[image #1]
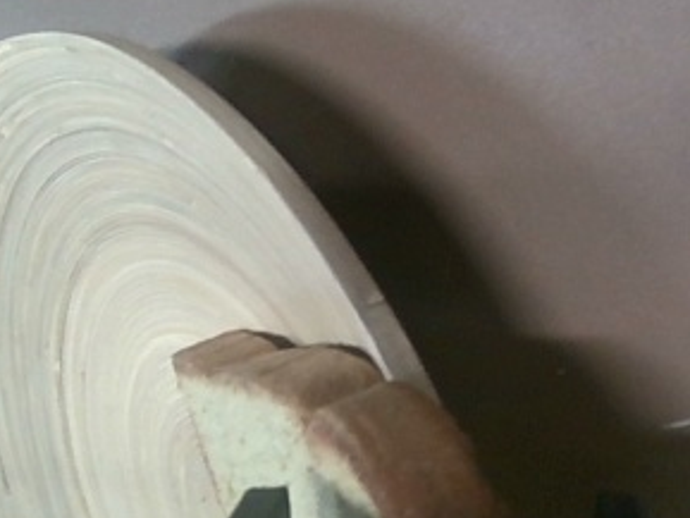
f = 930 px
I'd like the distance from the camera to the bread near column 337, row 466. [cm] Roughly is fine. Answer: I'd estimate 15 cm.
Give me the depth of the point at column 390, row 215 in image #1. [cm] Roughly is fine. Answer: It's roughly 23 cm from the lens.
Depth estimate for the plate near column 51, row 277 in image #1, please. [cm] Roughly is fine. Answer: About 34 cm from the camera.
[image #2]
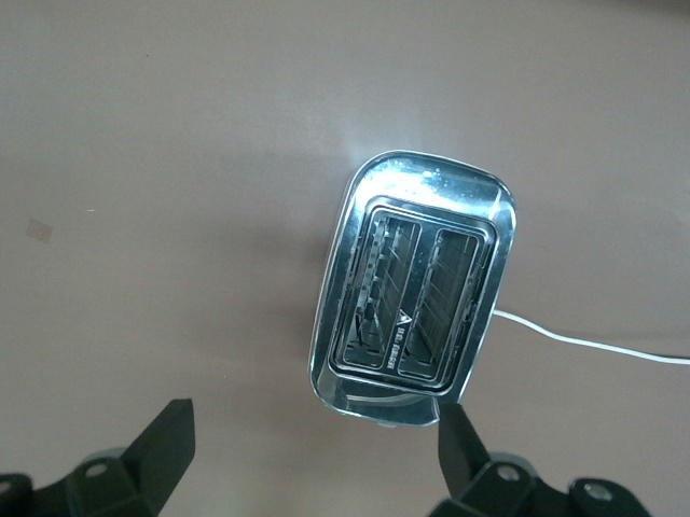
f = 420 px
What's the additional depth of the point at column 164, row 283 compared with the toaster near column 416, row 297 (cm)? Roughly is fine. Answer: Approximately 18 cm.
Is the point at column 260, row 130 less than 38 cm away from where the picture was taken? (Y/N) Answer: N.
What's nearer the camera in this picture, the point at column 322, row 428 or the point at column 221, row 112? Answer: Closer: the point at column 221, row 112
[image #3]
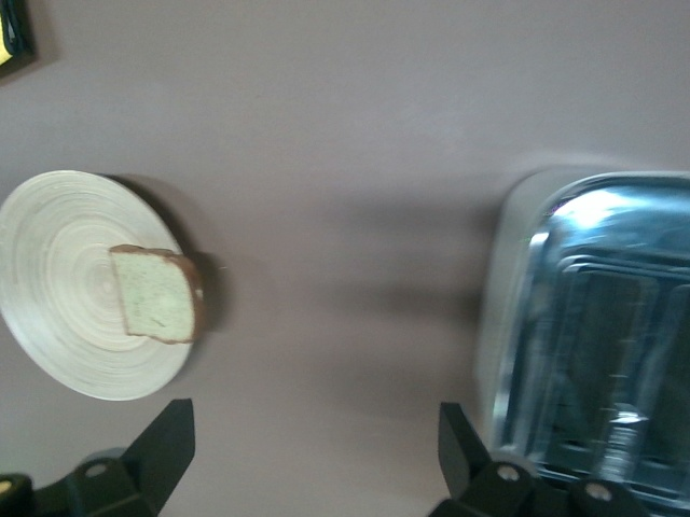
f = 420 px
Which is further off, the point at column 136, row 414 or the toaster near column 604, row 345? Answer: the point at column 136, row 414
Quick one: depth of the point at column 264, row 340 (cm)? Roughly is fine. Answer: 52 cm from the camera.
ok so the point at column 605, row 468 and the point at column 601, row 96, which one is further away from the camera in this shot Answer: The point at column 601, row 96.
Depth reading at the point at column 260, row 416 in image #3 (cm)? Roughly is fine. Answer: 55 cm, roughly.
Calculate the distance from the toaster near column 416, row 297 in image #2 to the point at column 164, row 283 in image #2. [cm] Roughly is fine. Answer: Somewhere around 35 cm.
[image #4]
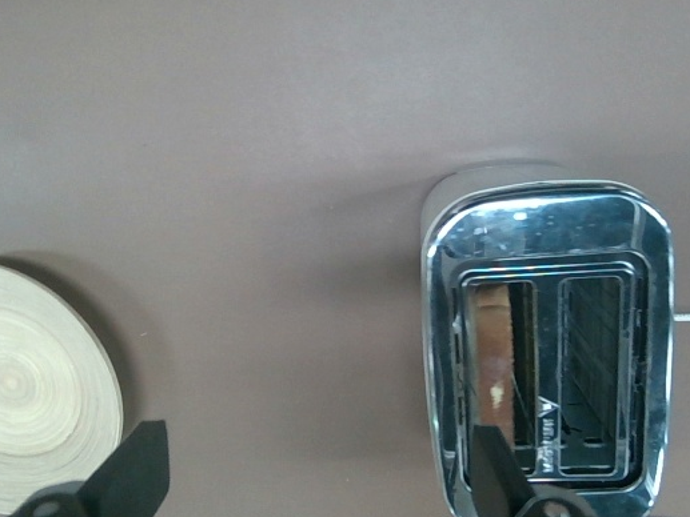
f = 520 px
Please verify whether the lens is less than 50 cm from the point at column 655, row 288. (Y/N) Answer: Y.
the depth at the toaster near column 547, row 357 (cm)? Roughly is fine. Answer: The toaster near column 547, row 357 sits about 33 cm away.
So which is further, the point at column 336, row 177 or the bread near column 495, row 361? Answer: The point at column 336, row 177 is more distant.
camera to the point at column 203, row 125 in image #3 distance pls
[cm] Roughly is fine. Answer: About 48 cm from the camera.
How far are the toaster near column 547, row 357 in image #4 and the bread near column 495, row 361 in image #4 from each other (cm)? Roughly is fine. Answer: About 3 cm apart.
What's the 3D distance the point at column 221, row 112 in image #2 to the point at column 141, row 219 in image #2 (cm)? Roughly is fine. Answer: About 17 cm apart.
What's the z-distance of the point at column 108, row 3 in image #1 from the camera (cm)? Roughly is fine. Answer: Around 32 cm.
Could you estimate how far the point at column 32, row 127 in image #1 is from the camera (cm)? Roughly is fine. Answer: I'd estimate 29 cm.
